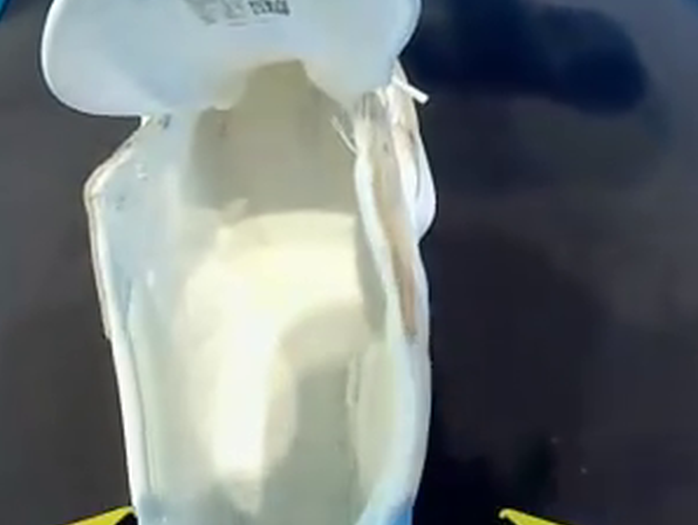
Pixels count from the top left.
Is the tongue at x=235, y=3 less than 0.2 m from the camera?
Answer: yes
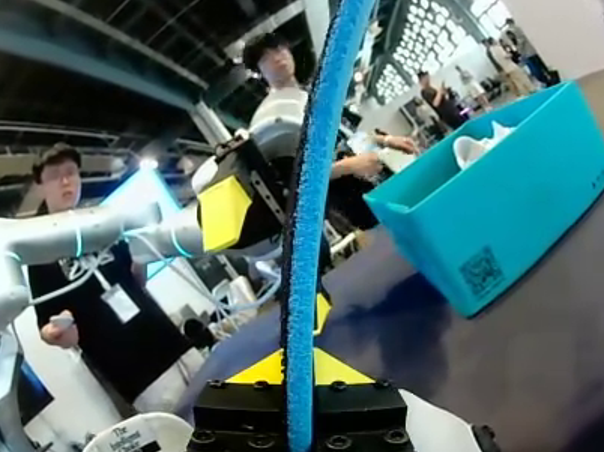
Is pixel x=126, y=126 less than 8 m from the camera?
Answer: yes
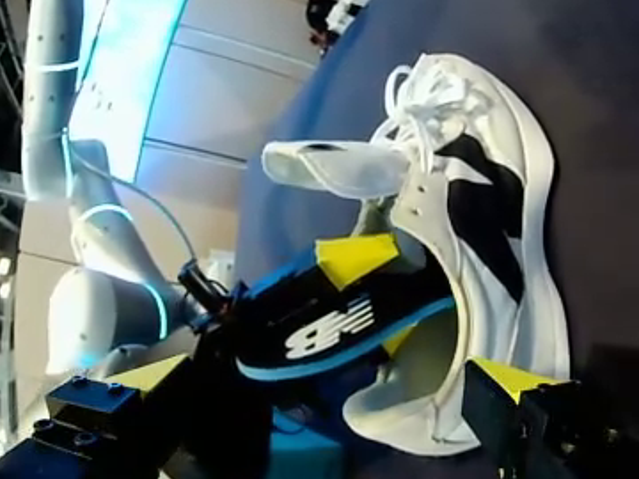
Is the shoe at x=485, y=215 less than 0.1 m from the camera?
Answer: no
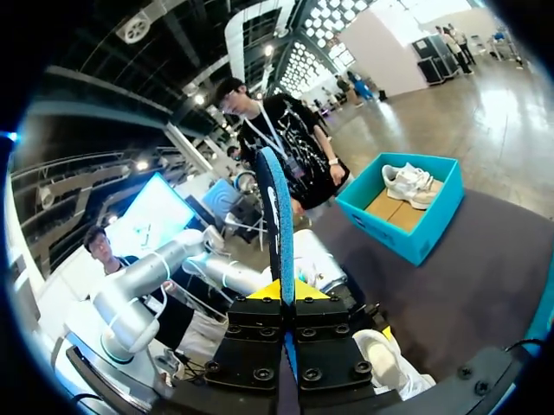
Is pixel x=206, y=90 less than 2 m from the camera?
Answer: no
